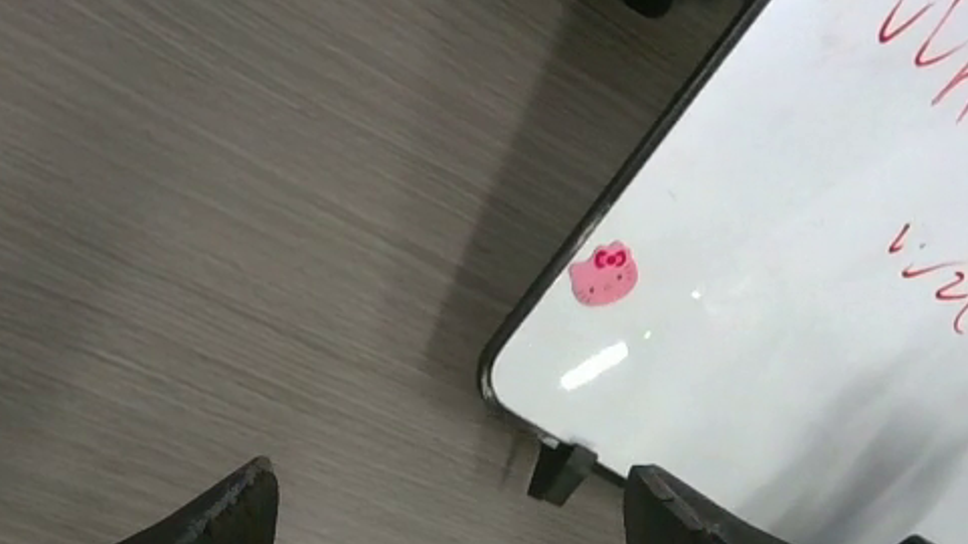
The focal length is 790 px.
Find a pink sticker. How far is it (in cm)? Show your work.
Position in the image: (604, 277)
Endpoints: (572, 291), (632, 261)
Size in pixels = √((632 − 572)² + (291 − 261)²) = 67 px
Actual size ≈ 2.6 cm
Depth = focal length × actual size / size in pixels = 790 × 2.6 / 67 = 30.7 cm
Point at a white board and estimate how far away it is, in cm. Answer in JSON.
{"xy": [842, 389], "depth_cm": 36.7}
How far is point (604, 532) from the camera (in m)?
0.415
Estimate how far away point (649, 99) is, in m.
0.474
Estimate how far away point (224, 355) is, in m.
0.355
